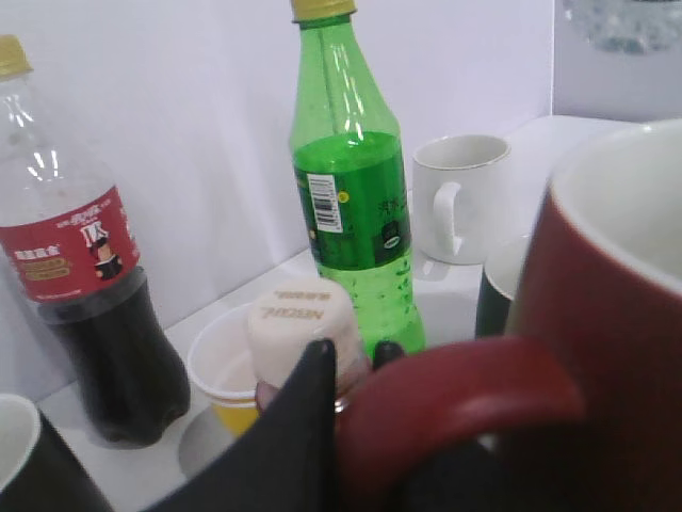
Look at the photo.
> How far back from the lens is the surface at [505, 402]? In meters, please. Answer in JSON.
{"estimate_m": 0.067}
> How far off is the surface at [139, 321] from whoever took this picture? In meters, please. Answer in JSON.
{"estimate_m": 0.299}
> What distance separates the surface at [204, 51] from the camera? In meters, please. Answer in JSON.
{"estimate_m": 0.400}
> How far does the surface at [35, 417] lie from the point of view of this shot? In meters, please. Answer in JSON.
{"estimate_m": 0.232}
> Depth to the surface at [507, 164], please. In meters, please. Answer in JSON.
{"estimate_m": 0.429}
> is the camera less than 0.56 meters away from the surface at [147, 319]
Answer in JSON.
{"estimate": true}
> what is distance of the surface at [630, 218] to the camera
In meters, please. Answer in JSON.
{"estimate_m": 0.103}
